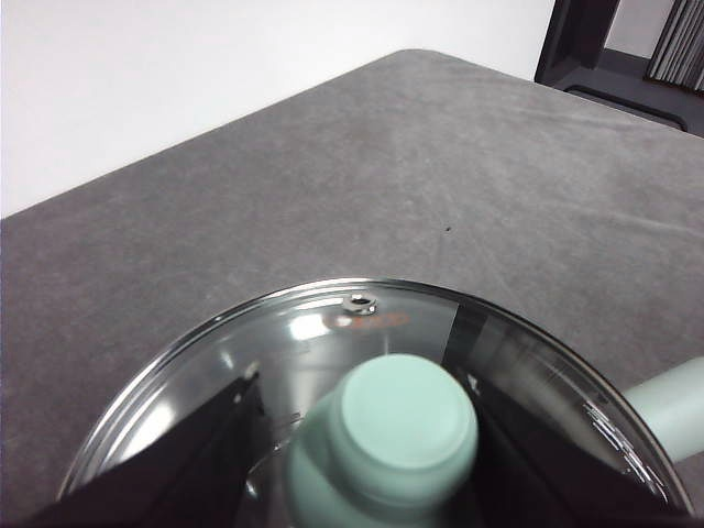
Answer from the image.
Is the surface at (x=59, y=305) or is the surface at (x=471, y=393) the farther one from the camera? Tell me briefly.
Looks like the surface at (x=59, y=305).
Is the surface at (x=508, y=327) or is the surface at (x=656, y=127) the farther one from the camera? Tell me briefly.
Looks like the surface at (x=656, y=127).
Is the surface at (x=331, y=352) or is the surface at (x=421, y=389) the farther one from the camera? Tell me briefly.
Looks like the surface at (x=331, y=352).
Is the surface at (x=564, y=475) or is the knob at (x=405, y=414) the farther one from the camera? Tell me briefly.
Looks like the knob at (x=405, y=414).
